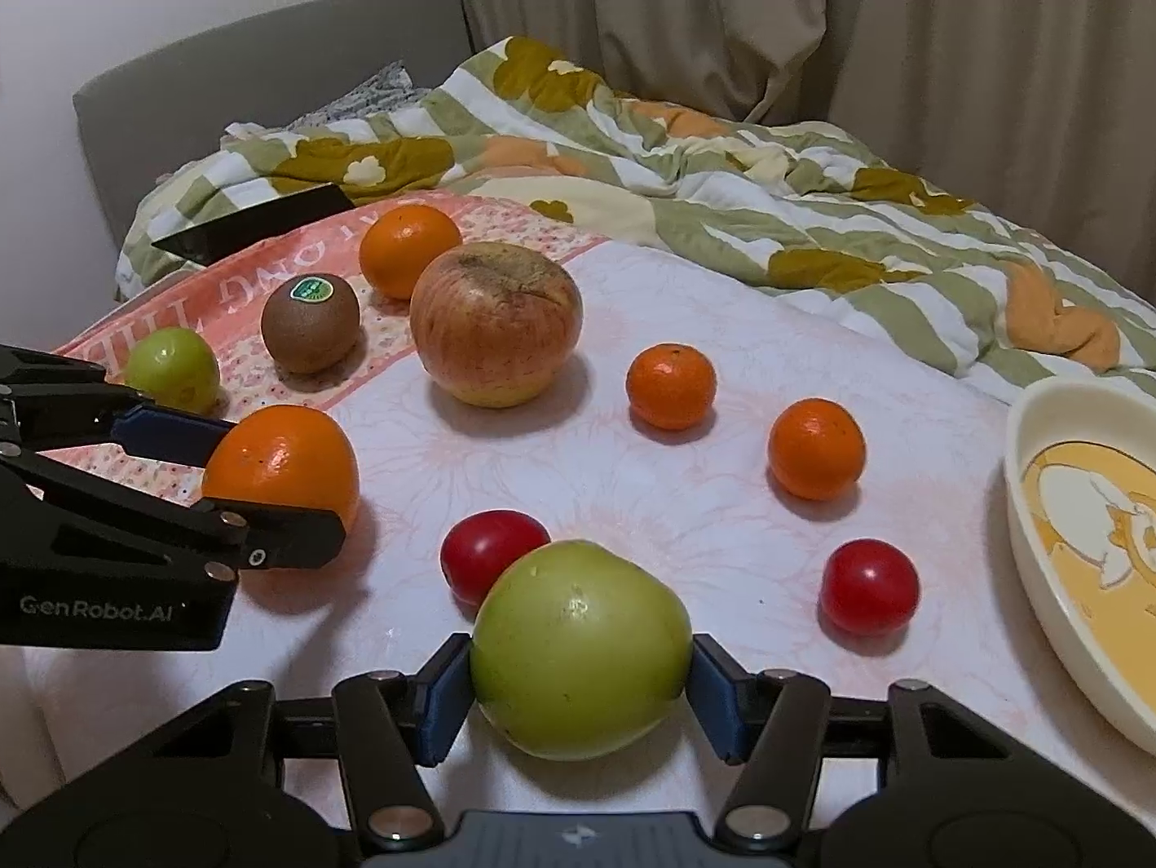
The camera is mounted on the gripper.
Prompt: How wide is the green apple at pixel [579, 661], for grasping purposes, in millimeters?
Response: roughly 46 mm

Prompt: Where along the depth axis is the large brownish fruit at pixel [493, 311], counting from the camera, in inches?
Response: 8.3 in or so.

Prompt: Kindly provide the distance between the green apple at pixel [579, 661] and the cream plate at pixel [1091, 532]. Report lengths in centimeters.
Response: It comes to 23.3 cm.

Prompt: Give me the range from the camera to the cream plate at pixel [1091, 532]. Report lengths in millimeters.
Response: Maybe 191 mm.

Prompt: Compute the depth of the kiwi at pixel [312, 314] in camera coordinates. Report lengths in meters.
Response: 0.259 m, roughly.

